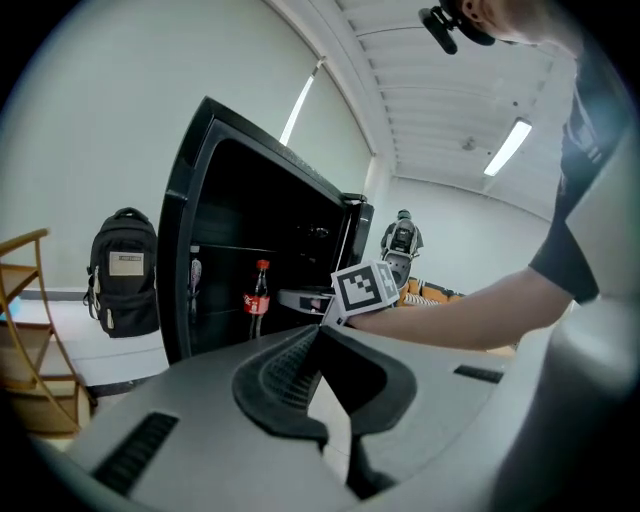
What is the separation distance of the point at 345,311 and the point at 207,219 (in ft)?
1.517

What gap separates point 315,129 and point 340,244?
4.402ft

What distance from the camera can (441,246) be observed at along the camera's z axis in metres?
2.659

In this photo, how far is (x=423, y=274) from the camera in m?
2.816

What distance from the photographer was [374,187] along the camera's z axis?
2430mm

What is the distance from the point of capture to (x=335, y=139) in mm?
1426

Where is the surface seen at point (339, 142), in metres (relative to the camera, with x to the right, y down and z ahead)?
(0.222, -1.288, 1.503)

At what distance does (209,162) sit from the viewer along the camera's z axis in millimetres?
128

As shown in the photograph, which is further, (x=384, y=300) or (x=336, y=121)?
(x=336, y=121)

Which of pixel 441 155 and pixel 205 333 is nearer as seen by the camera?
pixel 205 333

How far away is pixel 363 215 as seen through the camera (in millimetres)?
378

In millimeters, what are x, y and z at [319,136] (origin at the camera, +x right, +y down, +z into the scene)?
(-7, -1113, 1217)

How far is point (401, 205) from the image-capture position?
10.057 feet

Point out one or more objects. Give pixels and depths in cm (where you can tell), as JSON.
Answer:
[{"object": "backpack", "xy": [124, 270]}, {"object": "cola bottle", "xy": [259, 291], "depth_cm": 34.8}]

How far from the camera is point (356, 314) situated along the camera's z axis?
0.191 meters

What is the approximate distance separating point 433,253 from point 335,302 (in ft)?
11.343

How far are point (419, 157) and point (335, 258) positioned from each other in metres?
3.407
